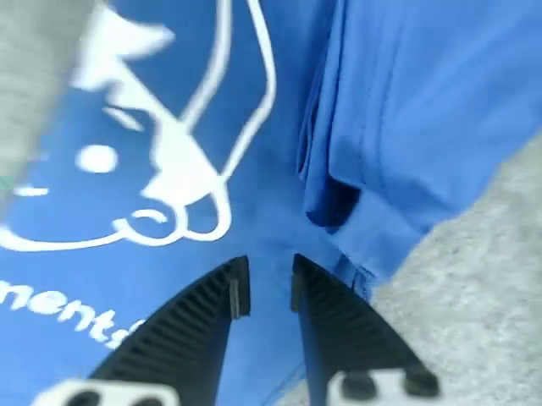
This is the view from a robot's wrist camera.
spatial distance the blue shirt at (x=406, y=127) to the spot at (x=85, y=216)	13.3 cm.
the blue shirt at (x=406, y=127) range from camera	14.2 cm.
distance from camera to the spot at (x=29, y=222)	16.1 cm.
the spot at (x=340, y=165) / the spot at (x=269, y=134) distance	2.9 cm.
